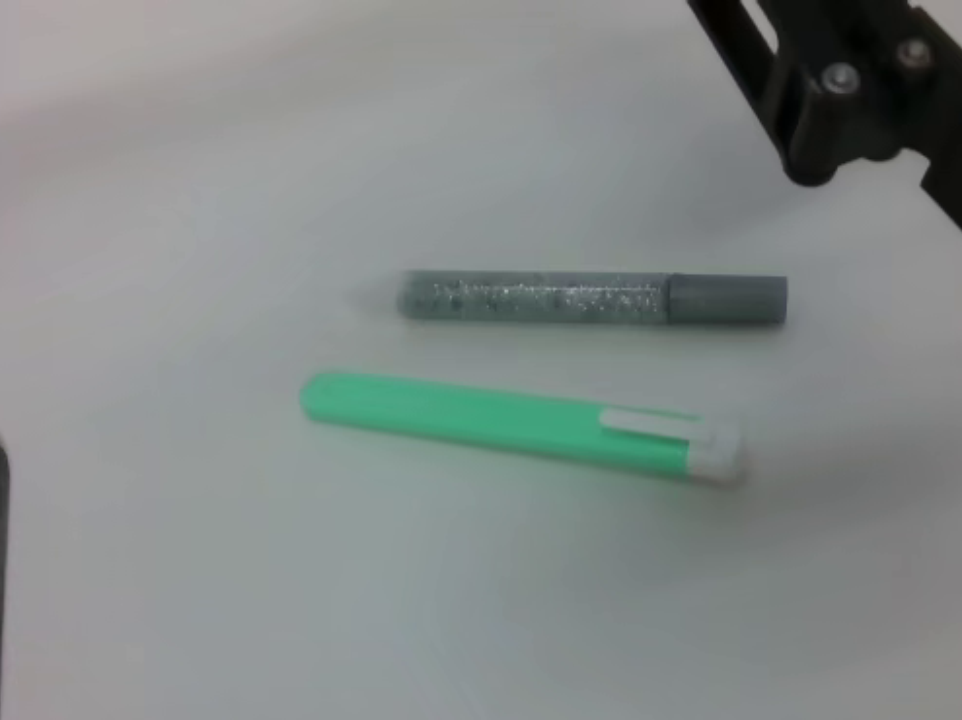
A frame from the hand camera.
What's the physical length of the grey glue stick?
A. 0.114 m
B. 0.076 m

A

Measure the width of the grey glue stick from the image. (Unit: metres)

0.015 m

